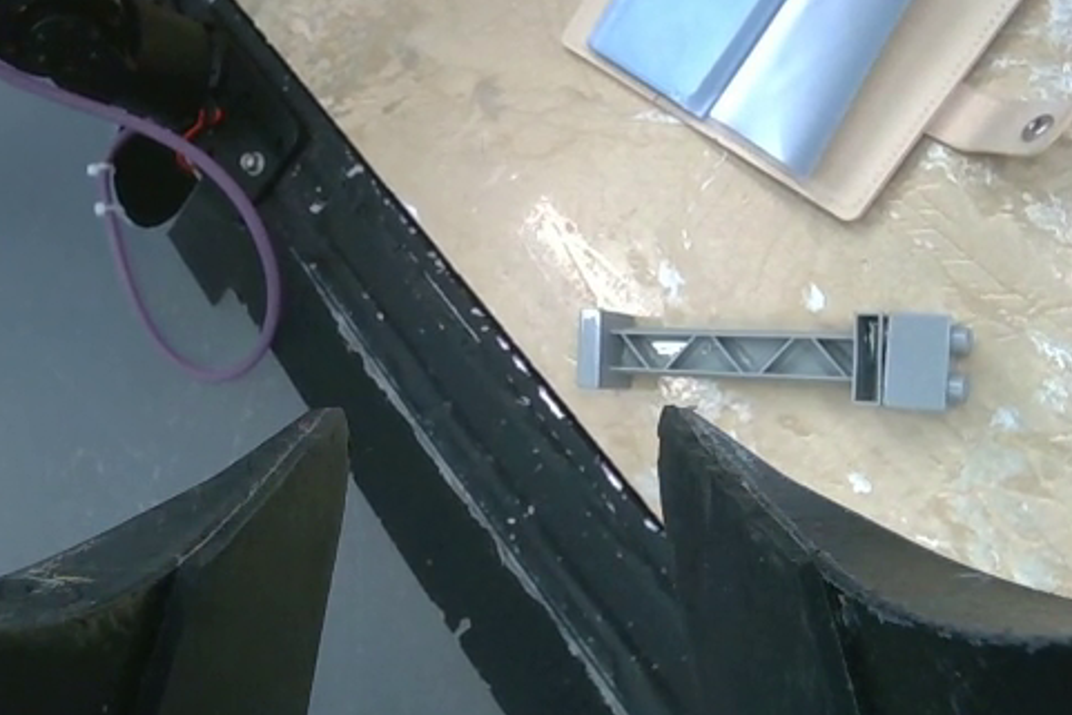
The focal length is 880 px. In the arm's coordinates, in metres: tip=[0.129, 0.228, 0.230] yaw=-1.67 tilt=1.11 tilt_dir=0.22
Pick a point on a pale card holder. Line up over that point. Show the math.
Pale card holder: pixel (917, 94)
Spot straight below the gripper: (812, 434)
Offset right in the image ≈ 0.046 m
Offset up in the image ≈ 0.120 m
Image right, in the arm's axes = (cos(yaw), sin(yaw)) = (cos(-1.67), sin(-1.67)) = (-0.099, -0.995)
Image up, in the arm's axes = (-sin(yaw), cos(yaw)) = (0.995, -0.099)
Move = offset right * image right + offset up * image up = 0.046 * (-0.099, -0.995) + 0.120 * (0.995, -0.099) = (0.115, -0.058) m
Target = tip + move = (0.129, 0.228) + (0.115, -0.058) = (0.244, 0.170) m
Length of the move = sqrt(0.115^2 + (-0.058)^2) = 0.129 m
Lined up before the move (within 0.02 m)? 0.129 >= 0.02, so no
